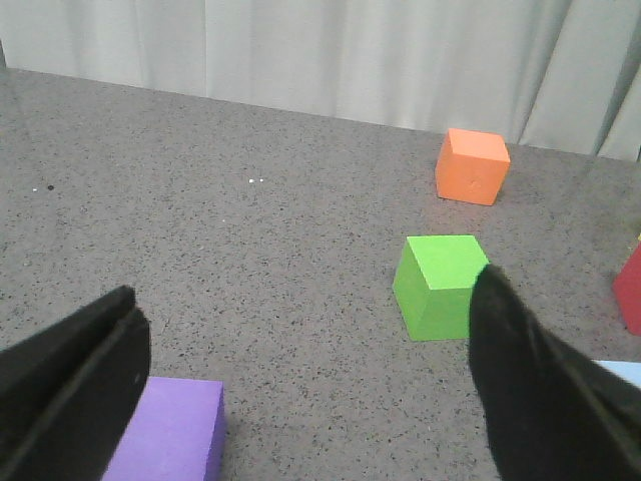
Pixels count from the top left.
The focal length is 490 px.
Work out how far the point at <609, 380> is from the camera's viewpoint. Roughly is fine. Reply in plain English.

The point at <609, 380> sits about 7 cm away.

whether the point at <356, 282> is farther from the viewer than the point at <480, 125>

no

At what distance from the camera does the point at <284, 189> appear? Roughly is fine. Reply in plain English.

About 55 cm from the camera.

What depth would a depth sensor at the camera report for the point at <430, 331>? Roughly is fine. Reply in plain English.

I'd say 40 cm.

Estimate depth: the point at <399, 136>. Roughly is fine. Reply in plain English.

About 67 cm from the camera.

